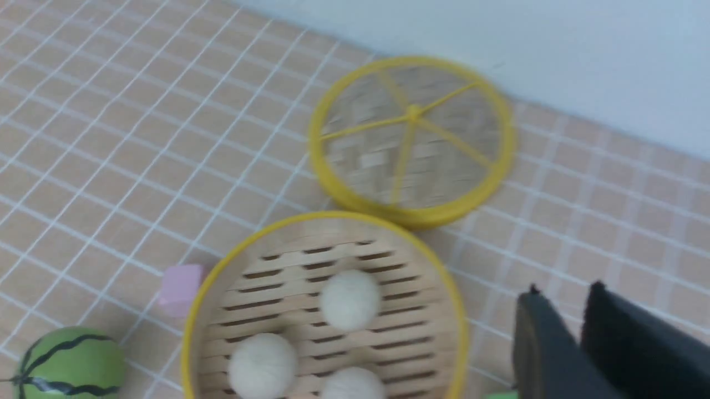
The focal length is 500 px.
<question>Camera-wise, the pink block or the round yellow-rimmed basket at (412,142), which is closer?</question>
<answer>The pink block.</answer>
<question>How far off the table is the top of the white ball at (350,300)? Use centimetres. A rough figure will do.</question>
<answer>About 6 cm.</answer>
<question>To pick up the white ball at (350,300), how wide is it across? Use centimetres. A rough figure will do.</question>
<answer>About 5 cm.</answer>
